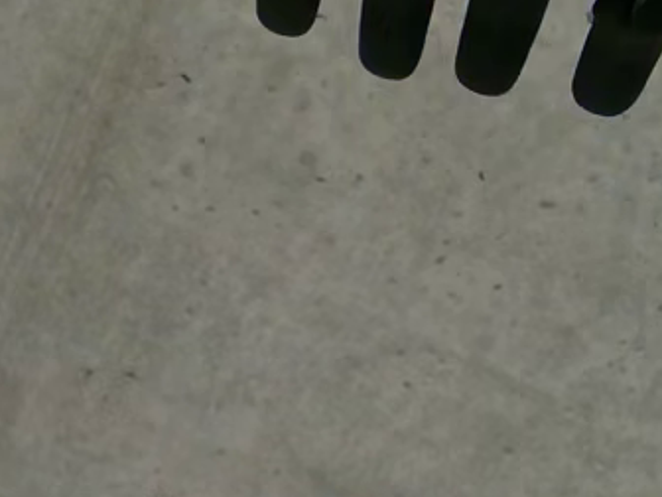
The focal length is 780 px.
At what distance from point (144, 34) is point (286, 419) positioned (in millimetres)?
355

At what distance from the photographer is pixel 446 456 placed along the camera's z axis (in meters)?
0.646

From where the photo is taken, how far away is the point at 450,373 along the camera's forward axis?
650 mm

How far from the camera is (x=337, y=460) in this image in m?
0.652

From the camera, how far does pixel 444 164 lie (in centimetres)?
66.0

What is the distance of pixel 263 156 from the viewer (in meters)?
0.670

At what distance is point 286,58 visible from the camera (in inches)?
26.52

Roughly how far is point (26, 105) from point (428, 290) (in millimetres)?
390

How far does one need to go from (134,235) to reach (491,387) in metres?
0.330

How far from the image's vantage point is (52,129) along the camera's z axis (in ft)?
2.243

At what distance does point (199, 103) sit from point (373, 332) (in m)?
0.246

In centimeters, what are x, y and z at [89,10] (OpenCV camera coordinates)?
(-21.3, -20.9, 68.7)

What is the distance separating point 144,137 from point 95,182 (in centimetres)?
5.9

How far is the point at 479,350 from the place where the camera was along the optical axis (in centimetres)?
65.0

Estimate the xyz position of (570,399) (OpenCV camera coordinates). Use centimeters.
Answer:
(19.4, 12.4, 64.3)

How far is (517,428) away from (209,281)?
0.937 ft

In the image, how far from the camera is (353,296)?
25.93 inches

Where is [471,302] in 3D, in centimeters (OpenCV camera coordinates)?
(11.5, 4.6, 65.2)
